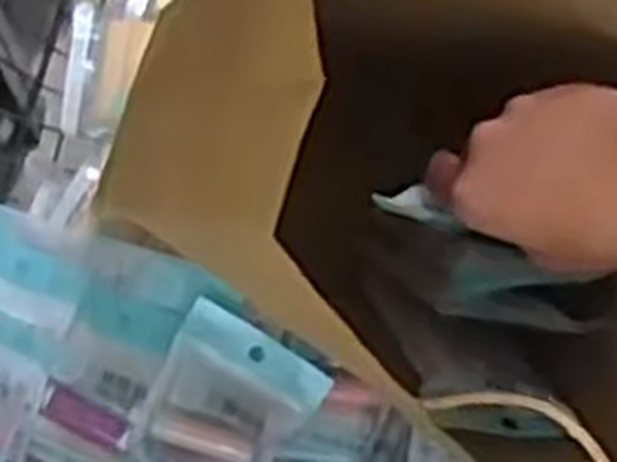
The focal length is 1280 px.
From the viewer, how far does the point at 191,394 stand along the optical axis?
747mm

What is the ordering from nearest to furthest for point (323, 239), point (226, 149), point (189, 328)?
point (226, 149)
point (323, 239)
point (189, 328)

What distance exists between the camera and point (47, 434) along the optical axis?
0.768m

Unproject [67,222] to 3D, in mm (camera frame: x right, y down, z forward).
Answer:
(-150, -5, 791)

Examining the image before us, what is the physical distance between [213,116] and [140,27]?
0.226 m

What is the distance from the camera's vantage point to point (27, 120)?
1273 millimetres

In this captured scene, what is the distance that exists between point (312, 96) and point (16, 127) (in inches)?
33.24

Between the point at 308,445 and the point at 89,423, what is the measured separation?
0.132 metres

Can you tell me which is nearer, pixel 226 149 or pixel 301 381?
pixel 226 149

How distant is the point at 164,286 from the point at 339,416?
0.130 m

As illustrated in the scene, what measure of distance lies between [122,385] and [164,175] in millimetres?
182

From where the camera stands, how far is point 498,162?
53.1cm

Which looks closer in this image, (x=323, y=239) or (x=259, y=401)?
(x=323, y=239)

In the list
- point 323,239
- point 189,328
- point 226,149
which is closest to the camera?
point 226,149

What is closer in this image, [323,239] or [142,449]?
[323,239]

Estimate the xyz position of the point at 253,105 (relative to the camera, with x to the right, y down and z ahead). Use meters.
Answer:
(-0.023, -0.053, 0.536)

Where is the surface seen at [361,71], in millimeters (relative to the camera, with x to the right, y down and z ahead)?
(27, -80, 644)

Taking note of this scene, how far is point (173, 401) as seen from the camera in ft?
2.458

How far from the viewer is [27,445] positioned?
0.773 m

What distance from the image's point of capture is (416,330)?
2.129ft

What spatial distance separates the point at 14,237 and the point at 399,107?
0.272 m

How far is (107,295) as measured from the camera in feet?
2.499

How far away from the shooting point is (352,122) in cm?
64.3
